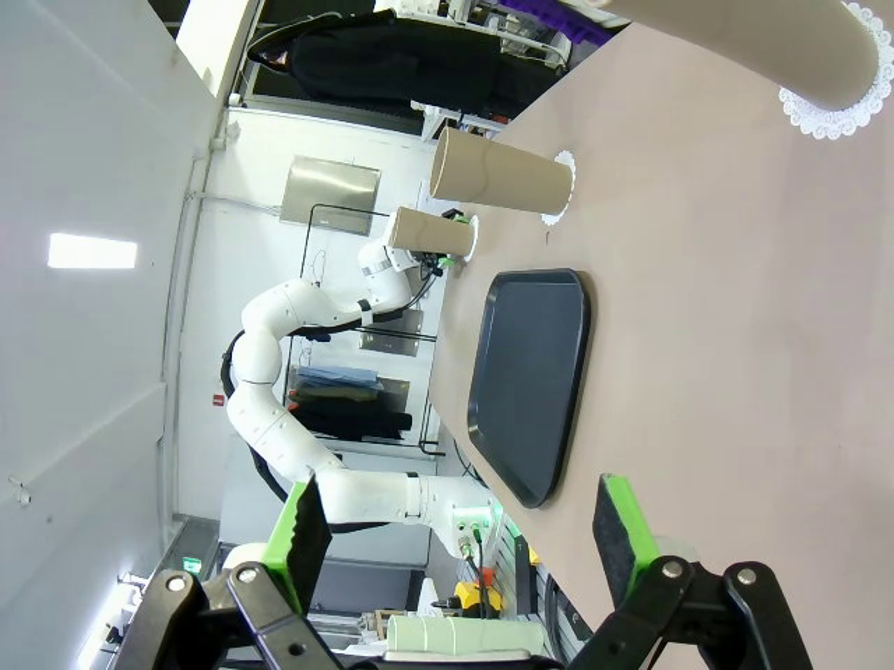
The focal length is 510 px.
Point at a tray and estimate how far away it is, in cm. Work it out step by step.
Position in the image: (531, 376)
Endpoints: (509, 489), (547, 269)
Size in the image = sqrt((547 - 509)**2 + (489 - 269)**2) = 223 px
True size ~ 26.4 cm
Distance = focal length * true size / size in the image = 510 * 26.4 / 223 = 60.4 cm
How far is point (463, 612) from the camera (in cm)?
92.6
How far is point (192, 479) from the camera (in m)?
4.20
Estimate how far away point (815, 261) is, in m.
0.23
